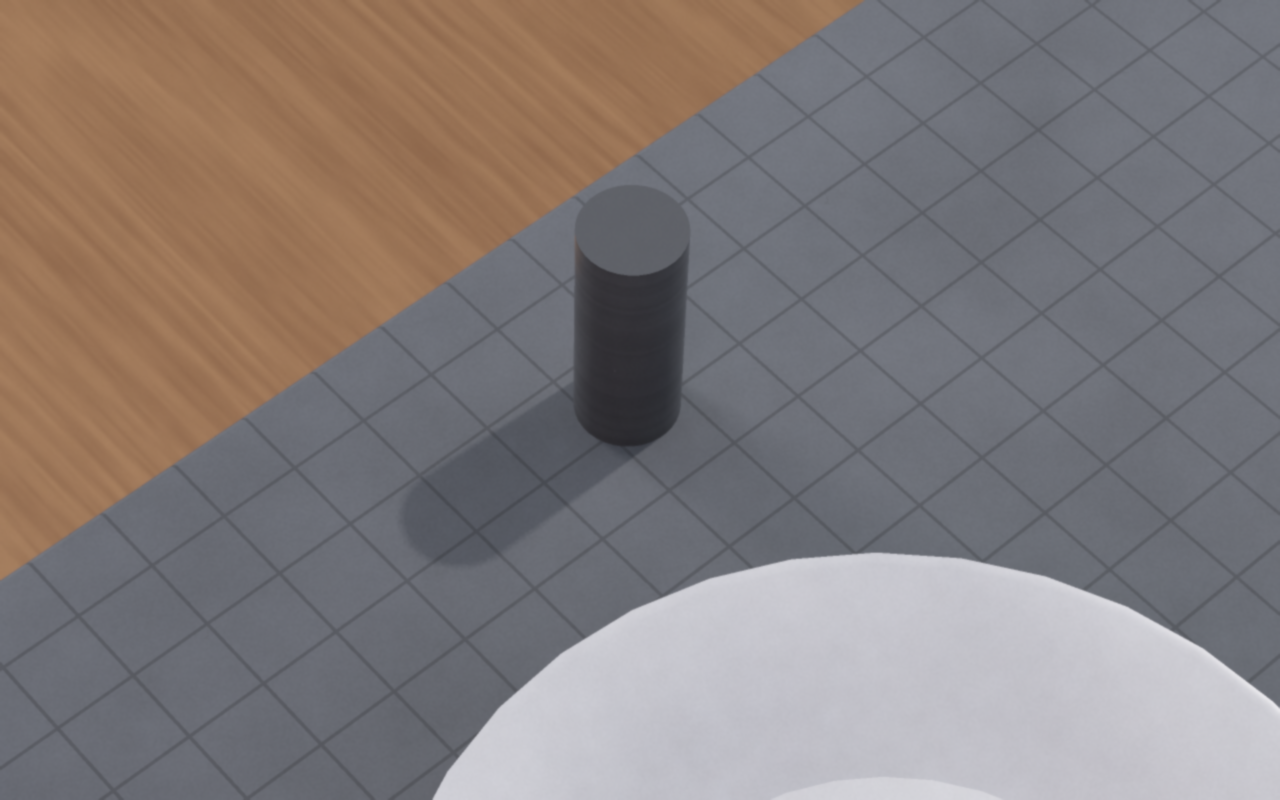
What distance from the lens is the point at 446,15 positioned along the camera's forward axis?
1.63m

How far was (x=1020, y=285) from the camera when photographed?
761 mm

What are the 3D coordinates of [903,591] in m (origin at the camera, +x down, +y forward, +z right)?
(0.040, 0.689, 0.055)

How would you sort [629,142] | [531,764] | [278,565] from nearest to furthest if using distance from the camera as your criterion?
[531,764]
[278,565]
[629,142]

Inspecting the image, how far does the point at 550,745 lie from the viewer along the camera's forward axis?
2.189 ft

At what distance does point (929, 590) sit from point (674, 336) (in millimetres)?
78

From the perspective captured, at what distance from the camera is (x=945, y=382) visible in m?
0.74

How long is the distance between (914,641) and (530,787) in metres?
0.09

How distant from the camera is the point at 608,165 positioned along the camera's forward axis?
1.58 m

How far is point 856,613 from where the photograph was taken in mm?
687

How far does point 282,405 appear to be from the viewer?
73.6 cm

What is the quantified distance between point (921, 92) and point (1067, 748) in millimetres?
189

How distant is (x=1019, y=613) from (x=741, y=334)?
0.342 ft

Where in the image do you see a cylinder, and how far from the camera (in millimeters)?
[629,314], 692 millimeters

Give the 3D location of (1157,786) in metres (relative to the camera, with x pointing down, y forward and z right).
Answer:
(0.079, 0.672, 0.106)

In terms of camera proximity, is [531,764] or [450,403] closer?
[531,764]

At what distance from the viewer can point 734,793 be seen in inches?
26.57
